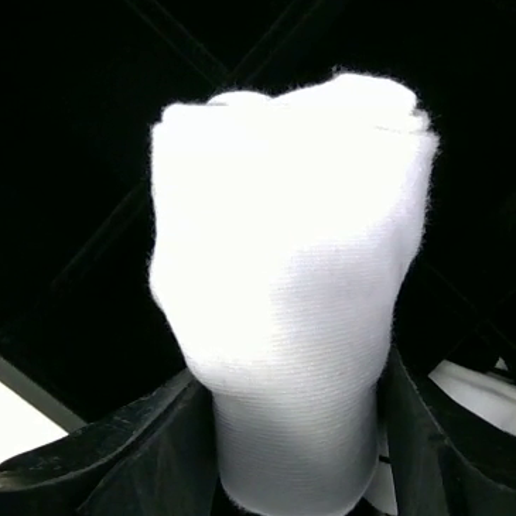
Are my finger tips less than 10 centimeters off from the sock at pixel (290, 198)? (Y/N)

Y

